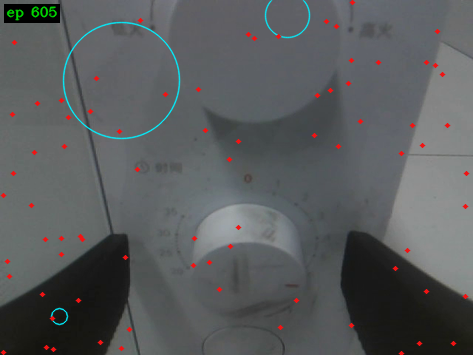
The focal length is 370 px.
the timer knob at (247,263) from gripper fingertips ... 0.9 centimetres
